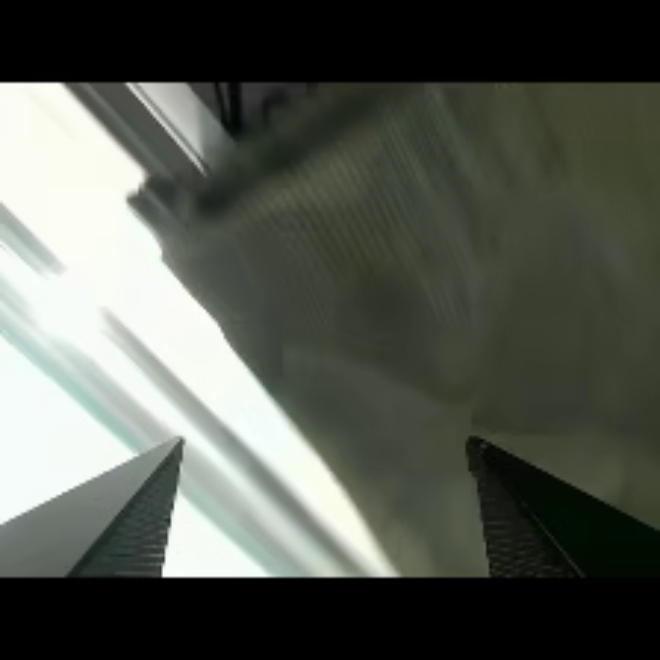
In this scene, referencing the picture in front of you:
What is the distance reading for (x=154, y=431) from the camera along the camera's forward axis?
0.21 m

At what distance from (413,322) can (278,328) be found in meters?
0.04

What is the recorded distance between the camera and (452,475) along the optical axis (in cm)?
22.5

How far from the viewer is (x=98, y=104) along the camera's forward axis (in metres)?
0.17

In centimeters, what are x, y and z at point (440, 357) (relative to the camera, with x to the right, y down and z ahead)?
(3.8, 0.5, 20.5)

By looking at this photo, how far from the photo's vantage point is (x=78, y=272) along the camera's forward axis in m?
0.19

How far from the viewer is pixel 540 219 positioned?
0.19 metres

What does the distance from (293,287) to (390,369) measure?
3.8 centimetres

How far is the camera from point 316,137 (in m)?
0.17

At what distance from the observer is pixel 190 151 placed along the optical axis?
0.579ft

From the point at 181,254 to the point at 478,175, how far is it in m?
0.08

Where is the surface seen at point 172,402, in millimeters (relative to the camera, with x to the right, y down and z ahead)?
(-40, 18, 208)

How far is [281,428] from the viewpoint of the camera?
213 millimetres

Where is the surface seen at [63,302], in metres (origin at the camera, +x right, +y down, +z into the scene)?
(-0.067, -0.011, 0.193)

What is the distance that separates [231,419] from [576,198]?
115mm

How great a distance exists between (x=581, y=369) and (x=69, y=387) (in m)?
0.15

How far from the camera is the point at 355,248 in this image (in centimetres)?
18.8

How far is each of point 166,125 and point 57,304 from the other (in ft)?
0.19
